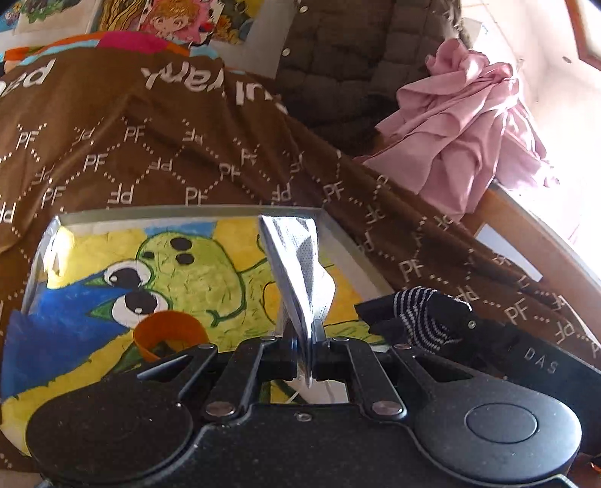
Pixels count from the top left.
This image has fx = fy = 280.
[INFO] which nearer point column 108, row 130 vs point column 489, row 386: Point column 489, row 386
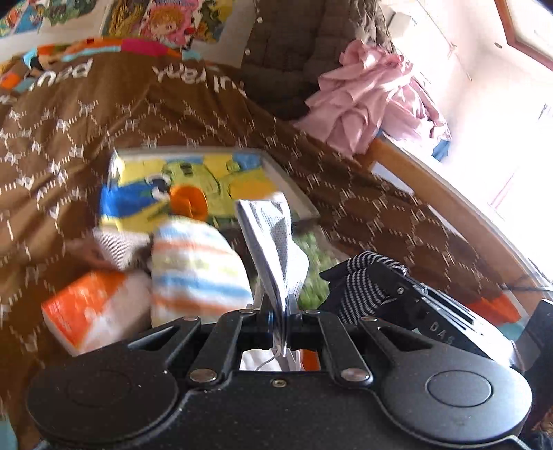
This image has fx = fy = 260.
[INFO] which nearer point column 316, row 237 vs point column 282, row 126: Point column 316, row 237
